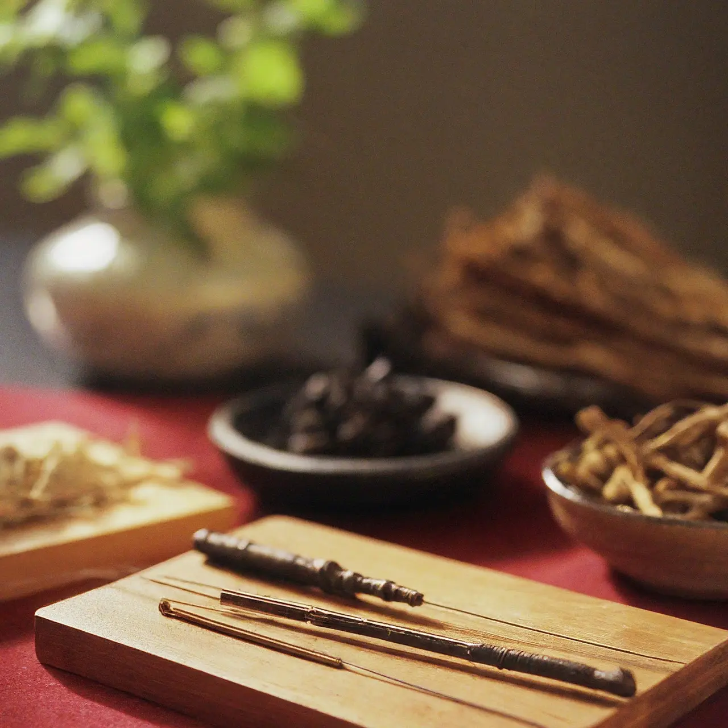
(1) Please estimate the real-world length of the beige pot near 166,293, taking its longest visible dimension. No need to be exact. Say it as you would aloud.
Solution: Twelve centimetres
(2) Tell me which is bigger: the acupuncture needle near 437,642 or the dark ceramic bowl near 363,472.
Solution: The acupuncture needle
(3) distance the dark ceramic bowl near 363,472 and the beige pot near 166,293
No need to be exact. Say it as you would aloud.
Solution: Twenty centimetres
